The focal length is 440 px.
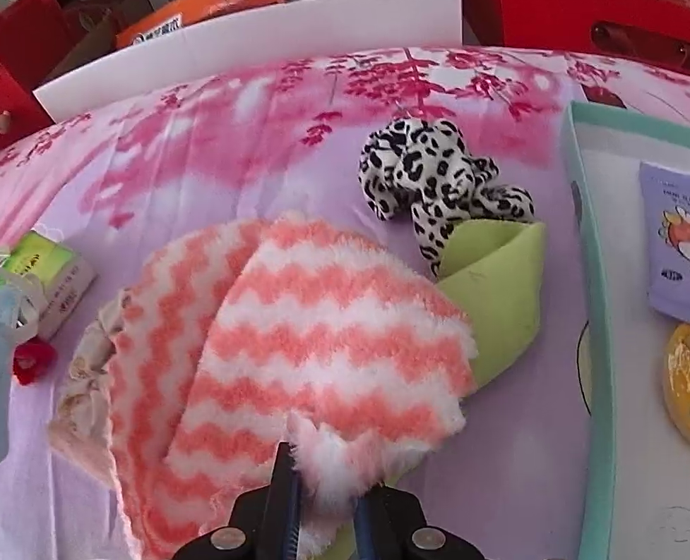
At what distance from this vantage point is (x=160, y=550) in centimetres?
9.8

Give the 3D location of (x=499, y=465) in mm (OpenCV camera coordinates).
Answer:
(53, 61, 131)

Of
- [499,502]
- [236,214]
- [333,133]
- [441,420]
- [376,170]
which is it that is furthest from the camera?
[333,133]

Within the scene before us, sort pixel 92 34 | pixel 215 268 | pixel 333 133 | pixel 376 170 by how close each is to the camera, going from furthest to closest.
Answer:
pixel 92 34 > pixel 333 133 > pixel 376 170 > pixel 215 268

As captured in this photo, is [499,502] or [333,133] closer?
[499,502]

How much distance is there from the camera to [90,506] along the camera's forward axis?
0.454 ft

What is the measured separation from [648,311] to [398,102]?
179 millimetres

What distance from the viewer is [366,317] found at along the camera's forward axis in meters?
0.11

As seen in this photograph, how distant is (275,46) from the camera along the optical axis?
0.32 meters

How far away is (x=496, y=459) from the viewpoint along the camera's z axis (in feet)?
0.43

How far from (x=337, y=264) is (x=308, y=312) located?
1.6 centimetres

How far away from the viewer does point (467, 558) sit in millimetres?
64

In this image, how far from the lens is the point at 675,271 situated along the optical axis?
0.14m

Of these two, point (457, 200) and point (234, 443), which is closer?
point (234, 443)

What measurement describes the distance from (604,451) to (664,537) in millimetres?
50

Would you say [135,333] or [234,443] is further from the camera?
[135,333]

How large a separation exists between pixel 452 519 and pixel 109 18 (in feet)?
2.11

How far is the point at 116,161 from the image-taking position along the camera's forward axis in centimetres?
26.5

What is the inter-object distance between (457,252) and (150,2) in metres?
0.66

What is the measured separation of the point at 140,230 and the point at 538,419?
0.702ft

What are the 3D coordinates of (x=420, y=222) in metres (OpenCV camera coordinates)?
(0.029, -0.022, 0.165)

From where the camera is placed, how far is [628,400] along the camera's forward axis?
0.13 meters

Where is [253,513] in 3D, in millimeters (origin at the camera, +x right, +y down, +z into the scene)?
(-19, 50, 82)
